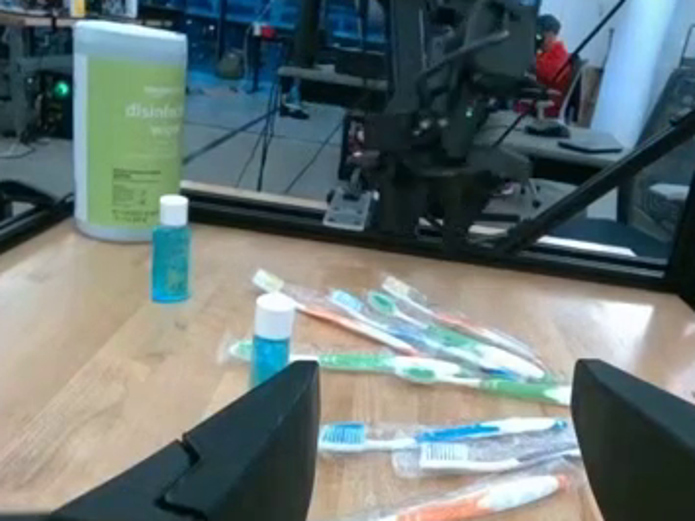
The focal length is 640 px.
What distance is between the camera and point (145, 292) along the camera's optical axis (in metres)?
0.57

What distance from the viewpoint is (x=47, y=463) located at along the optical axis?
0.35 m

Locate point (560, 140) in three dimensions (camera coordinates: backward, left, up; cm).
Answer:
(-140.0, -47.9, 27.0)

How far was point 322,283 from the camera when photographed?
64.0 centimetres

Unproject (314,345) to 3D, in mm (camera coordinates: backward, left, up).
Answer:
(-516, 26, -69)

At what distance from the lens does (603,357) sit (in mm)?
554

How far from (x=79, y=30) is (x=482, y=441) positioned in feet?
1.71

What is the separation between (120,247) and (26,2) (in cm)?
465.5

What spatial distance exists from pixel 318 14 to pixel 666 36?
159.77 inches

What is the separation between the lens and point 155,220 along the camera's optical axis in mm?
680

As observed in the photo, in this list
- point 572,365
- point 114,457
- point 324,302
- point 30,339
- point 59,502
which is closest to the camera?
point 59,502

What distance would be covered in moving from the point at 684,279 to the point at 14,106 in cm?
459.3

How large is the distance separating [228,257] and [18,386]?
28.4 cm

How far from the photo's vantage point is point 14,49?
4.39 metres

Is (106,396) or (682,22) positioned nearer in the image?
(106,396)

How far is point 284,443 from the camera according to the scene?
0.273 feet

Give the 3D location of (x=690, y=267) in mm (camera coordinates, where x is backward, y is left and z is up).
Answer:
(-724, -404, -8)

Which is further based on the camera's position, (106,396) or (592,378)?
(106,396)

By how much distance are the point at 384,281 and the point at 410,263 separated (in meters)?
0.07

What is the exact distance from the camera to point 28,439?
36.9 cm

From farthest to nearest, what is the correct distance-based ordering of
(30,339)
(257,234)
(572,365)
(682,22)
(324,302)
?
(682,22)
(257,234)
(324,302)
(572,365)
(30,339)

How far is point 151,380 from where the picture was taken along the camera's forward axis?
44.0 cm

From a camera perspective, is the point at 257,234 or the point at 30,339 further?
the point at 257,234
